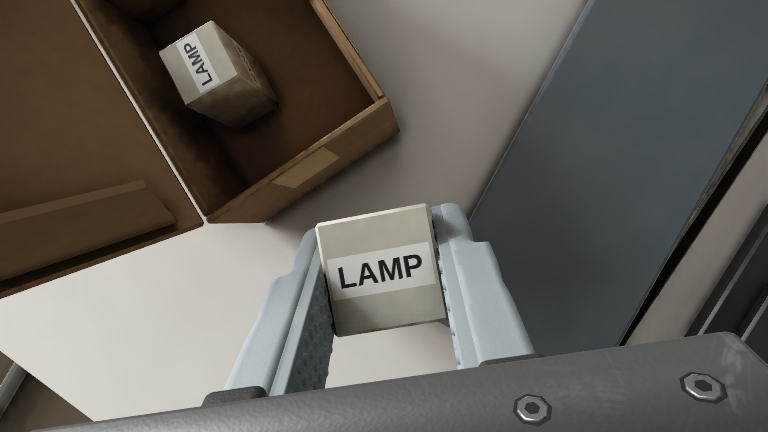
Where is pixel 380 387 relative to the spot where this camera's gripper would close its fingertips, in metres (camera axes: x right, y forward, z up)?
(-0.001, -0.089, -0.017)

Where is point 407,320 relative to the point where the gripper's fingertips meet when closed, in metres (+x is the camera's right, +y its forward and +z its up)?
(0.006, -0.030, -0.021)

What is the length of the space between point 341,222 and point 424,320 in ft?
0.121

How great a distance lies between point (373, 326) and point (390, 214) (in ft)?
0.107

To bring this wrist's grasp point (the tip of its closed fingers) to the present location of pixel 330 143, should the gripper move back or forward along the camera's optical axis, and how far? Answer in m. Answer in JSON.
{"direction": "forward", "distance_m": 0.059}

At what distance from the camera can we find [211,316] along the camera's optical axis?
0.948ft

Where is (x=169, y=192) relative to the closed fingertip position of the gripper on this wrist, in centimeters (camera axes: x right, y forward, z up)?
(-10.5, 5.6, 2.0)

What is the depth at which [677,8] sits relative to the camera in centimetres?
24.7

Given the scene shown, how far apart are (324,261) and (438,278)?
1.31 inches

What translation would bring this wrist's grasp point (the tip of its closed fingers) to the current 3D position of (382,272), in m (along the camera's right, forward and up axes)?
(-0.001, -0.030, -0.008)

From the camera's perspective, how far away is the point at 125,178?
0.198 meters

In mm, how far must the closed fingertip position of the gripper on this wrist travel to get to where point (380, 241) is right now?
29

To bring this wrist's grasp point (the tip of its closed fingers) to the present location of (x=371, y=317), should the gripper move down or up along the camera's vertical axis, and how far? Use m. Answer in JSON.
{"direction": "down", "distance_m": 0.021}

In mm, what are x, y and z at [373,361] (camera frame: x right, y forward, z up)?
(-7, 276, -94)

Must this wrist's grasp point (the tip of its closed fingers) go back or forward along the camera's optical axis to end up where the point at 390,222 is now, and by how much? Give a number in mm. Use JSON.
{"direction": "back", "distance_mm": 29}

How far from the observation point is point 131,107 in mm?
216

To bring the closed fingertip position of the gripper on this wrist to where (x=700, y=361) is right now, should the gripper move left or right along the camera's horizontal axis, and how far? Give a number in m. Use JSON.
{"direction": "right", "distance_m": 0.041}

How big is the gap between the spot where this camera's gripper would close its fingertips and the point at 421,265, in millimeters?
33

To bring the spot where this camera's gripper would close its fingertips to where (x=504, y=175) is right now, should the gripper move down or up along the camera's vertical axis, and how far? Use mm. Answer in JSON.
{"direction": "up", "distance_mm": 33}

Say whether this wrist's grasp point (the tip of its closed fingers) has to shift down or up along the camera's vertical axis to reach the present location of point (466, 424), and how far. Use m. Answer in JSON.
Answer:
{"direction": "down", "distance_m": 0.018}
